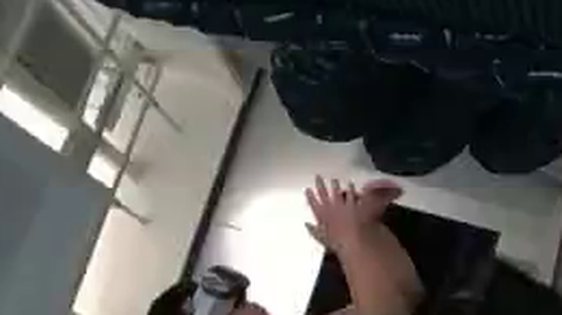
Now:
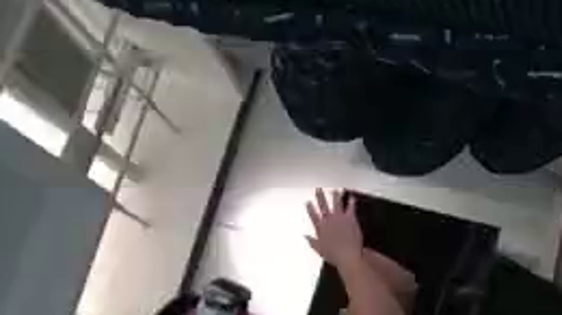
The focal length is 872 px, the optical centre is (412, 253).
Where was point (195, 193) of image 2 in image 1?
[195, 191]
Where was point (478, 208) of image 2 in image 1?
[477, 211]
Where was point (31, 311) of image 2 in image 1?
[27, 306]
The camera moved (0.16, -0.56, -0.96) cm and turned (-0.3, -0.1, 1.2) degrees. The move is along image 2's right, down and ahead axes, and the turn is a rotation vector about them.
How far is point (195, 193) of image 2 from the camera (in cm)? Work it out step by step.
In image 1: (195, 191)
Lens distortion: small
Without the rotation = (195, 191) rotated by (0.3, 0.1, -1.2) degrees = (195, 191)
Shift in y = 191 − 193 = -2 px, too small to triangulate
Estimated depth ≈ 435.1 cm
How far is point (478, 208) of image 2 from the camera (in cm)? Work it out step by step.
In image 1: (477, 211)
Lens distortion: small
Without the rotation = (477, 211) rotated by (0.3, 0.1, -1.2) degrees = (478, 205)
Shift in y = 205 − 208 = -3 px, too small to triangulate
Estimated depth ≈ 431.7 cm
